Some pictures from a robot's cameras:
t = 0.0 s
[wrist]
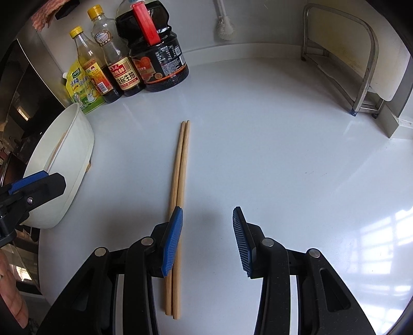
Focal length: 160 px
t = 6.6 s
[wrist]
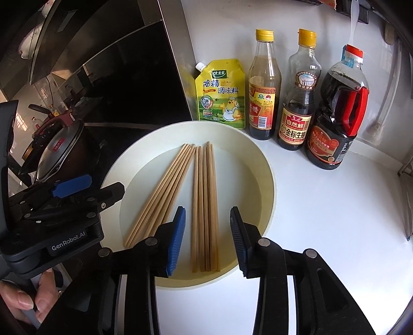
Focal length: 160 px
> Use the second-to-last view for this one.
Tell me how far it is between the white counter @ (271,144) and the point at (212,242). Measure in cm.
About 12.5 cm
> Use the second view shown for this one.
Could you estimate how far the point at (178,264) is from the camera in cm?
About 20.4 cm
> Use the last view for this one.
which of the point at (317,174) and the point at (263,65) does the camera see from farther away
The point at (317,174)
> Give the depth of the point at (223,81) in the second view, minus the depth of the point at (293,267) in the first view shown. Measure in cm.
26.1 cm
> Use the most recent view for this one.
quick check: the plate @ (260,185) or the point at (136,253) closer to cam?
The point at (136,253)
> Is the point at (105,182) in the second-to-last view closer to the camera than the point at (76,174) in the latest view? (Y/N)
Y
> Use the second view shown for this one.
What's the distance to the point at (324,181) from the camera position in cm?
About 26.2 cm
